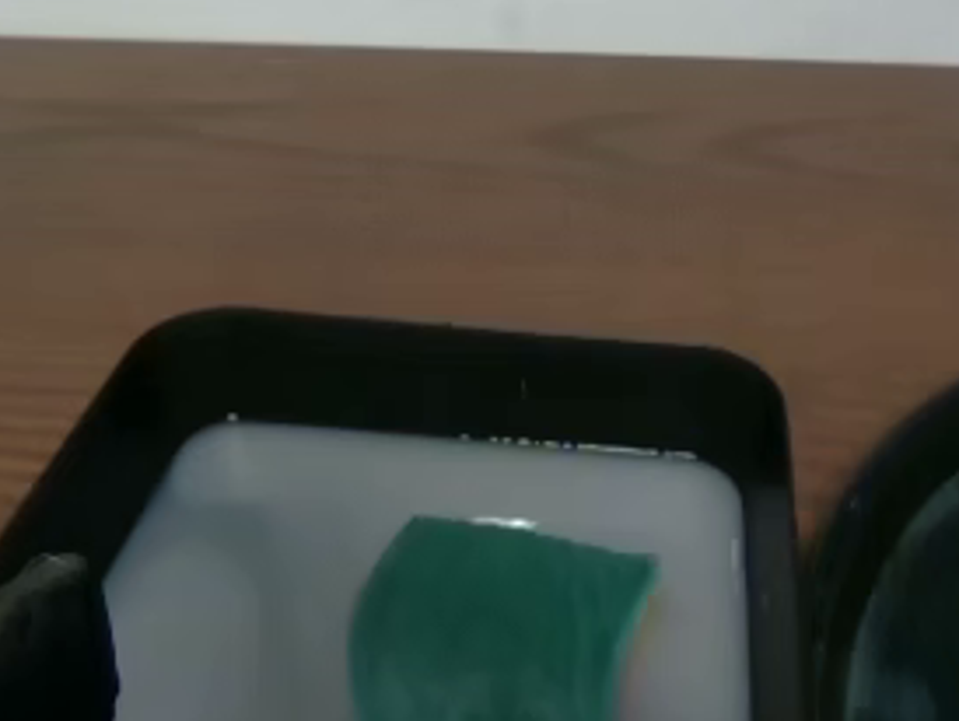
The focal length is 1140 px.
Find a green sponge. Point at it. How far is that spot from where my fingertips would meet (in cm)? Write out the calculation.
Where the fingertips would meet: pixel (533, 620), depth ≈ 9.5 cm
Green sponge: pixel (502, 607), depth ≈ 25.6 cm
Forward = object depth - fingertip depth = 25.6 - 9.5 = 16.1 cm
Right of the fingertips ≈ -0.9 cm
Down from the fingertips ≈ 5.4 cm
Distance = √(forward² + right² + down²) = √(16.1² + (-0.9)² + 5.4²) = 17.0 cm
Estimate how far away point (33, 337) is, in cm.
39.2
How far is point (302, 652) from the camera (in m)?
0.280
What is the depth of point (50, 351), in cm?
38.7
